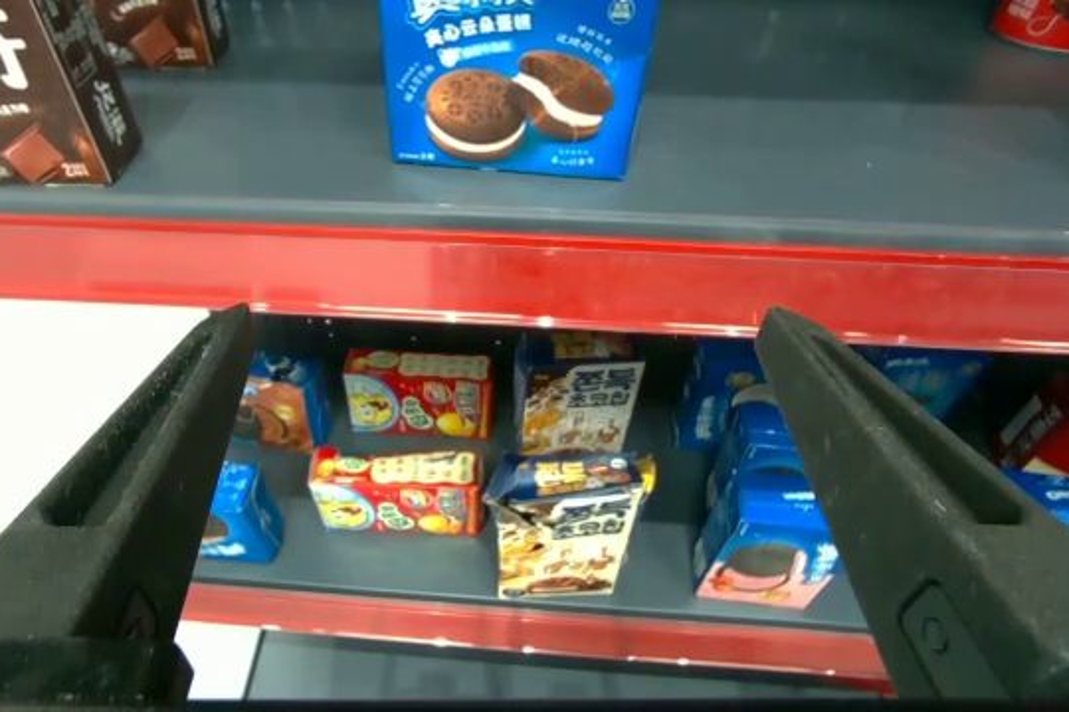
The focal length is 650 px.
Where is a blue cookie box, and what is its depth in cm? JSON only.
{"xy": [440, 32], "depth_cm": 26.1}
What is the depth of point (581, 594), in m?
0.564
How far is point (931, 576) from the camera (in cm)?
8.2
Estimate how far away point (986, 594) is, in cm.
7.3
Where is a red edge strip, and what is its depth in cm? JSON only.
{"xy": [959, 299], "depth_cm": 26.6}
